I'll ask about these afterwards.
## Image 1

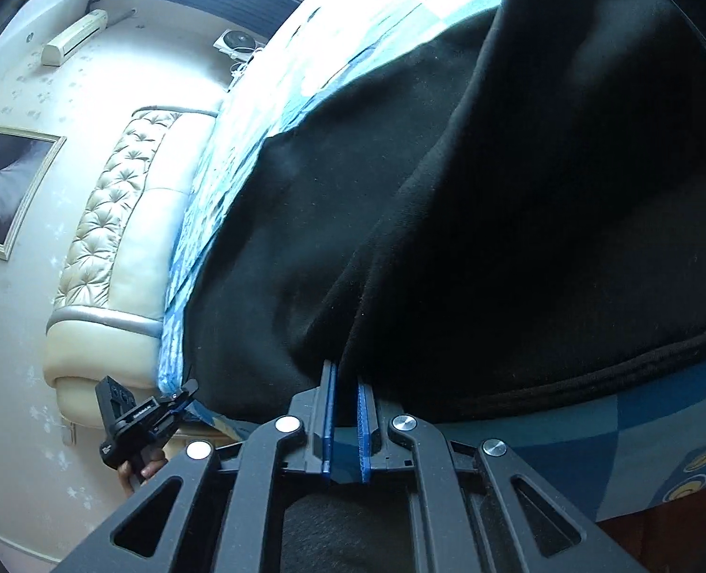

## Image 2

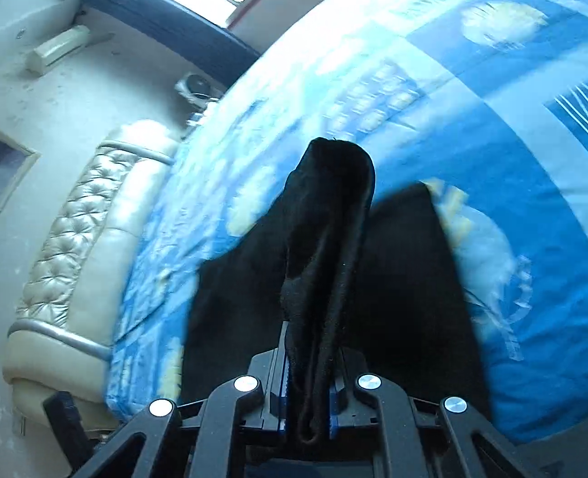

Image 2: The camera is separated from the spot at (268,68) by 0.968 m.
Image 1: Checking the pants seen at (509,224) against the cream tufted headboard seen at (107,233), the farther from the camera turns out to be the cream tufted headboard.
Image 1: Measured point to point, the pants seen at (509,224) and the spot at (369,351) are 0.075 m apart.
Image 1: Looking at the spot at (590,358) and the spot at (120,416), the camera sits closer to the spot at (590,358).
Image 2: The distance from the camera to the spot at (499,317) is 0.121 m.
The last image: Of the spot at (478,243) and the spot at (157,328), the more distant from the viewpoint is the spot at (157,328).
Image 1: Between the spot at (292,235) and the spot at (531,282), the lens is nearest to the spot at (531,282).
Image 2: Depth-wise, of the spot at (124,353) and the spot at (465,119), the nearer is the spot at (465,119).
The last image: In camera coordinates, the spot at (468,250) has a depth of 0.154 m.
